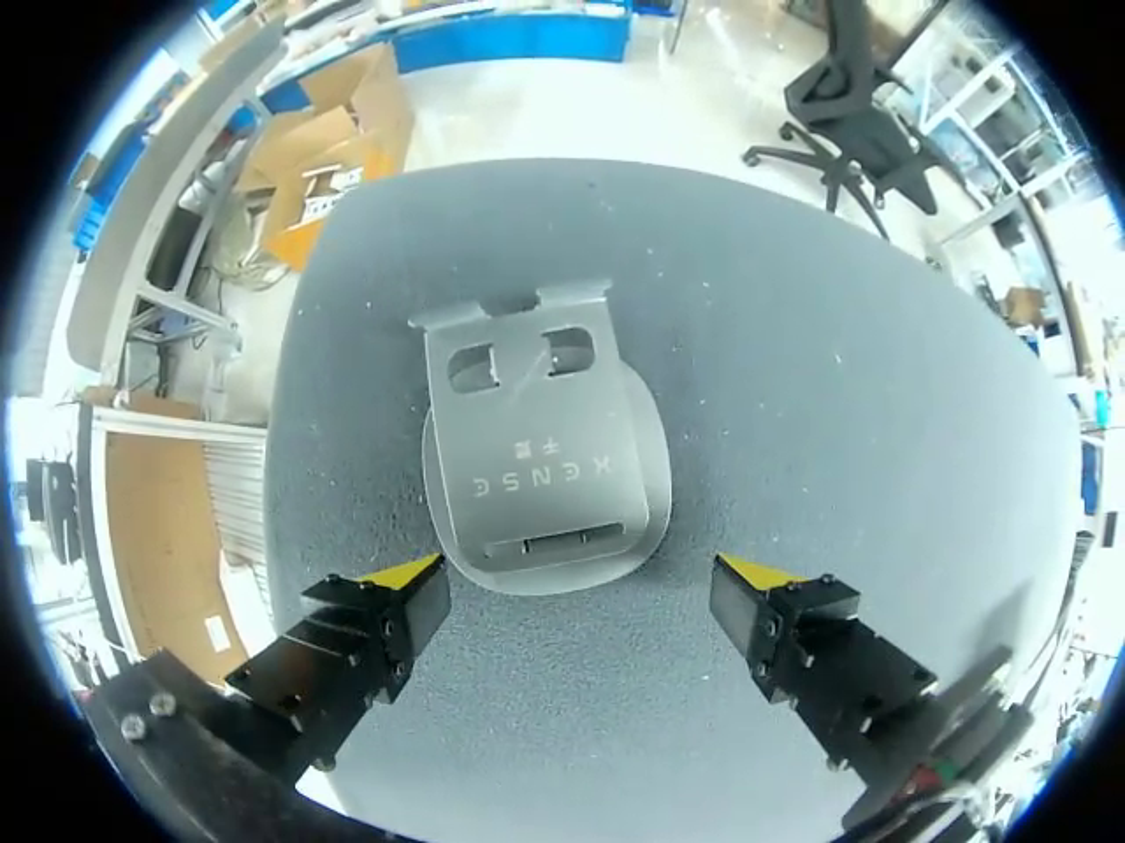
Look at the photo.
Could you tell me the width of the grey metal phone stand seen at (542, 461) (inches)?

3.4 in

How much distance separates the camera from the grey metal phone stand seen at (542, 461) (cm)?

10.7 cm

